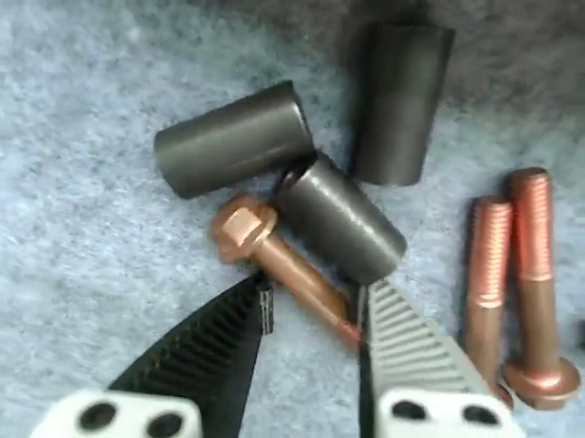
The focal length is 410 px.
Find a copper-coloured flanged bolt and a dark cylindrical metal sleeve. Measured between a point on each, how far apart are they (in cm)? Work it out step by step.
Copper-coloured flanged bolt: pixel (543, 378), depth ≈ 12.4 cm
Dark cylindrical metal sleeve: pixel (252, 136), depth ≈ 9.8 cm
Difference in the image plane ≈ 10.8 cm
Depth difference = 12.4 − 9.8 = 2.6 cm
Distance = √(difference in the image plane² + depth difference²) = √(10.8² + 2.6²) = 11.1 cm
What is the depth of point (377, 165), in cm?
10.0
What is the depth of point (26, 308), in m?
0.131
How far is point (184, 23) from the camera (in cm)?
9.8
